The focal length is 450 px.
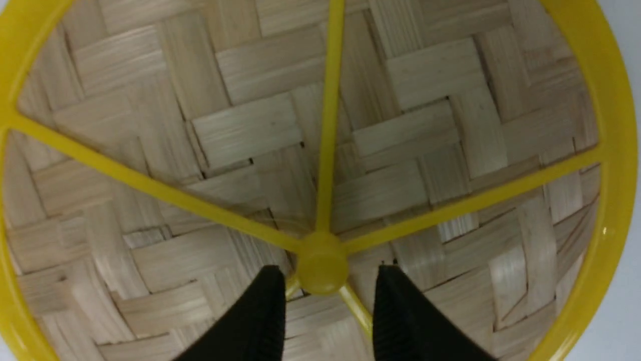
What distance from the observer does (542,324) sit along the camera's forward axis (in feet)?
0.553

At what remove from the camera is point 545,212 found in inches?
5.96

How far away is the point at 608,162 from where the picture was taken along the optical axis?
0.156 metres

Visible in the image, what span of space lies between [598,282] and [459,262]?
62 millimetres

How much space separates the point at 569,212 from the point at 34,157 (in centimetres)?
17.3

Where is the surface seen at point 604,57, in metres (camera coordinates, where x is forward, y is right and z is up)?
(0.149, 0.092, 0.042)

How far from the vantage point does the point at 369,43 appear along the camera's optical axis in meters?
0.133

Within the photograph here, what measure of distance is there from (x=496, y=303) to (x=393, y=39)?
0.312 feet

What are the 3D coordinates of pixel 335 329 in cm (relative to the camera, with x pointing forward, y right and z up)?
(14.6, 0.4, -4.6)

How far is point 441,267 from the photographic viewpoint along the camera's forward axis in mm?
145

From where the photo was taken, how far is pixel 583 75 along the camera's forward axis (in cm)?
15.0

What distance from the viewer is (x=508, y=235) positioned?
0.149 meters

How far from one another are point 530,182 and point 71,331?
16.0 cm

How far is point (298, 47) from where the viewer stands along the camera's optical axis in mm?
131

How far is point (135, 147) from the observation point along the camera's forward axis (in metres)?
0.134

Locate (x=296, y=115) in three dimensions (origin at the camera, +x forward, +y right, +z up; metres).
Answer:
(0.133, -0.008, 0.021)

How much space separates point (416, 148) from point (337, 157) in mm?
24

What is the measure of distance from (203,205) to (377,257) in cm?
5.5
